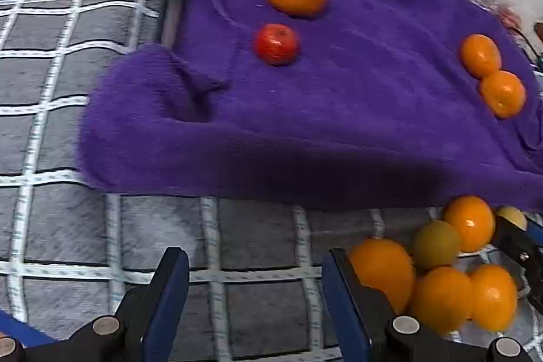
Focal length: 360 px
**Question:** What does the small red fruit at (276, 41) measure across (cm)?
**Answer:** 2.5 cm

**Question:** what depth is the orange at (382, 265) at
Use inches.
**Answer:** 5.5 in

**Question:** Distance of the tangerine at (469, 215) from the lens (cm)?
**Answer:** 16.8 cm

